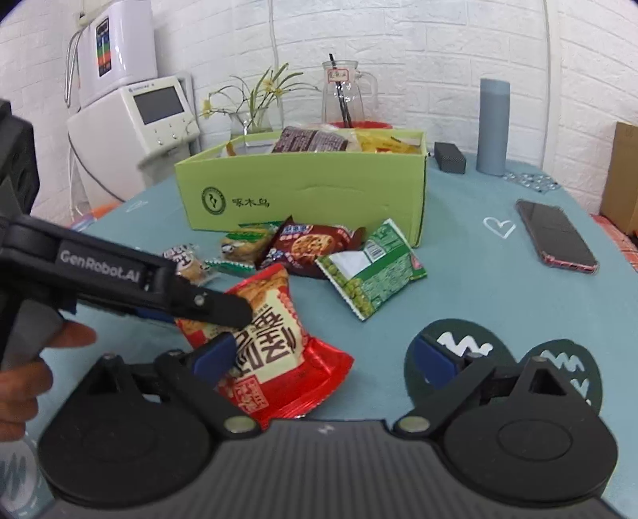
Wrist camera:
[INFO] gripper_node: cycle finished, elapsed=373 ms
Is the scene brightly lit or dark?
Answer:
Brightly lit
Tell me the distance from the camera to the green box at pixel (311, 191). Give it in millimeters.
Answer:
279 mm.
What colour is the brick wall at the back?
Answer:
White
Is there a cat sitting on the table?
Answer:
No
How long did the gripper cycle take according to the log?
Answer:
The log says the gripper cycle took 373 ms.
